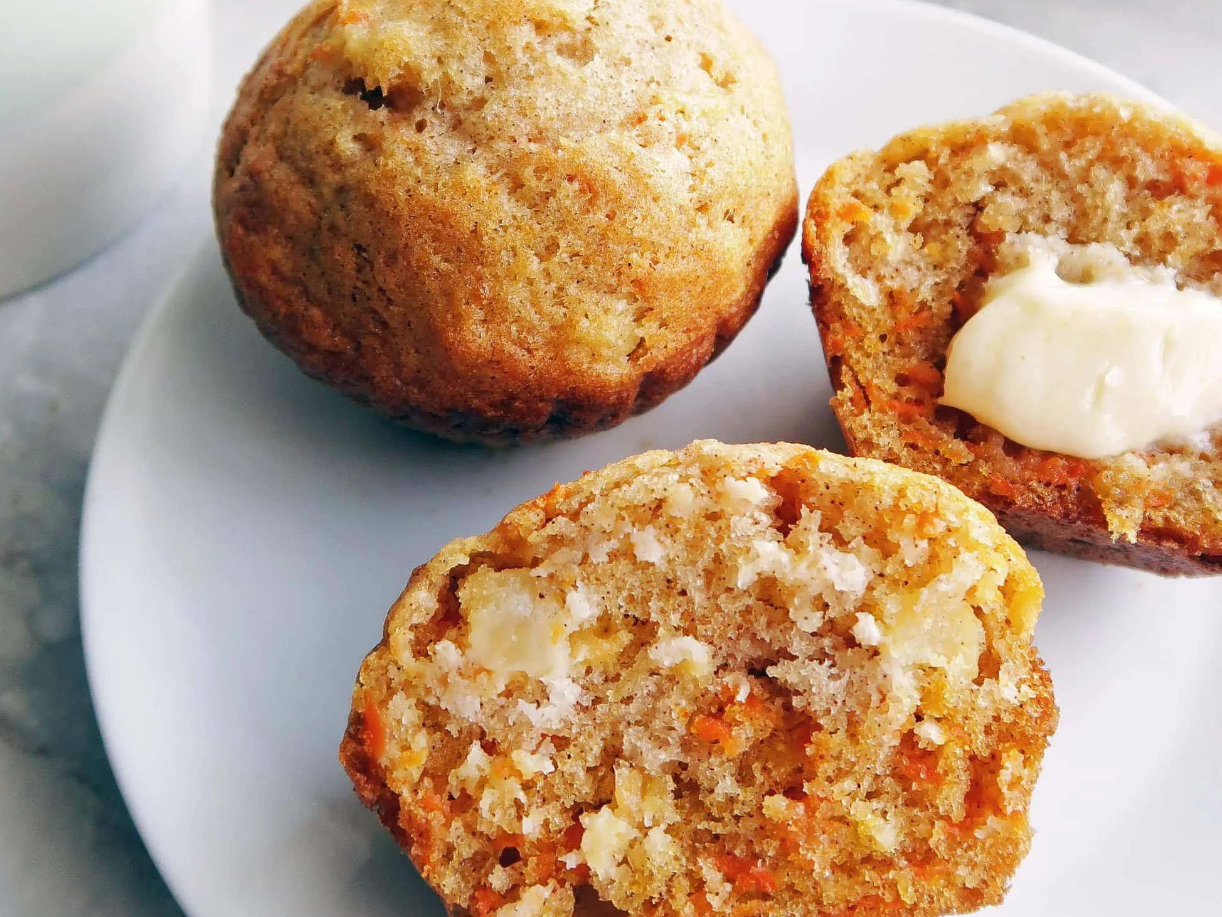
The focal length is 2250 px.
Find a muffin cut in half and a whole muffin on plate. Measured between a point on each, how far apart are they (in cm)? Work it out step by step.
Muffin cut in half: at (702, 723), depth ≈ 23.2 cm
Whole muffin on plate: at (507, 182), depth ≈ 24.8 cm
Gap across the image ≈ 6.0 cm
Depth gap = 24.8 - 23.2 = 1.6 cm
Straight-line distance = √(gap across the image² + depth gap²) = √(6.0² + 1.6²) = 6.2 cm
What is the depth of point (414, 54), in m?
0.253
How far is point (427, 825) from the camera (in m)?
0.228
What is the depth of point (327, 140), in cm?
25.3
